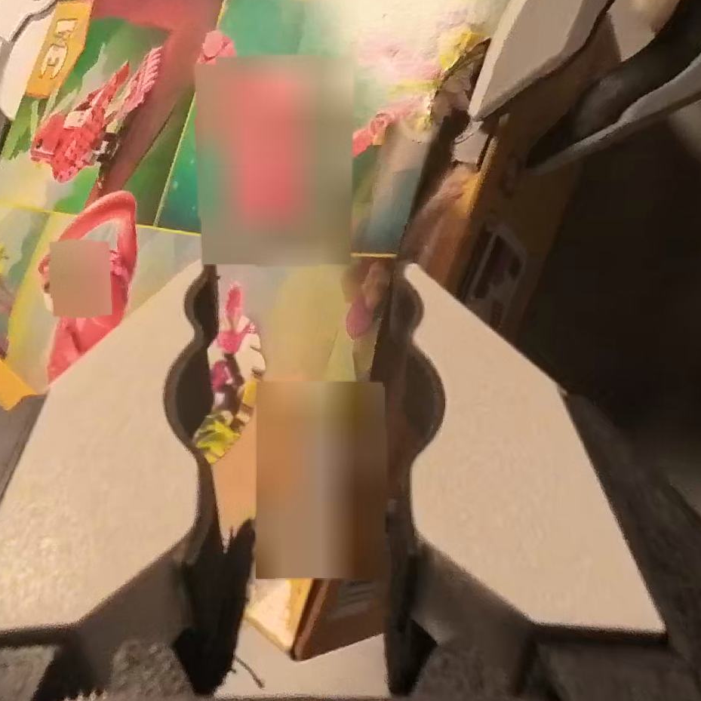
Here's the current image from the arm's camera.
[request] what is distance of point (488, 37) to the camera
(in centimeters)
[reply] 15.5
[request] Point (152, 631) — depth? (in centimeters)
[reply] 6.8
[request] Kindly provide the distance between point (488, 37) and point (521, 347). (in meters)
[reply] 0.091
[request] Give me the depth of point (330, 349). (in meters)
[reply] 0.159
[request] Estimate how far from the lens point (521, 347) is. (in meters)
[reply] 0.197
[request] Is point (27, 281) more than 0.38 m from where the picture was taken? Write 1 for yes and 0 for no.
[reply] 0
